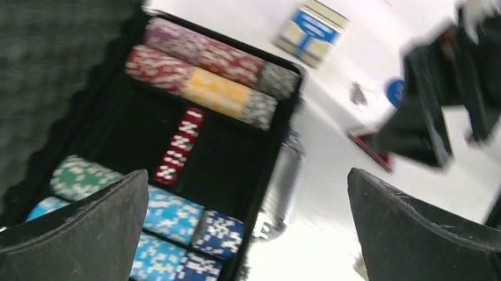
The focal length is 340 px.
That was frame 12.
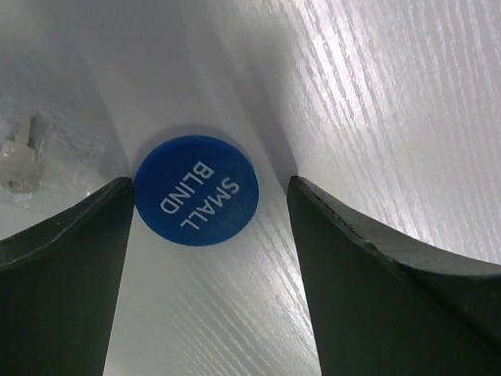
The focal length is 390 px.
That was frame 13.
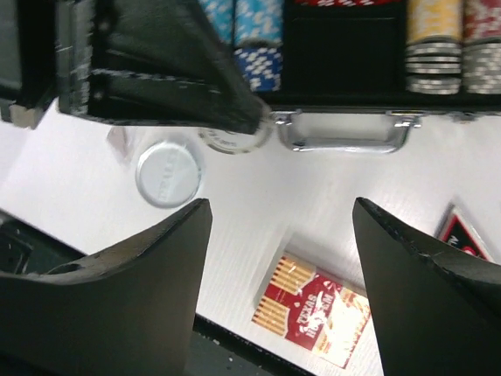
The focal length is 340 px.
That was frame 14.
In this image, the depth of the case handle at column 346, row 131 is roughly 12.3 inches.
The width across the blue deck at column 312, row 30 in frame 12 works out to 2.7 inches.
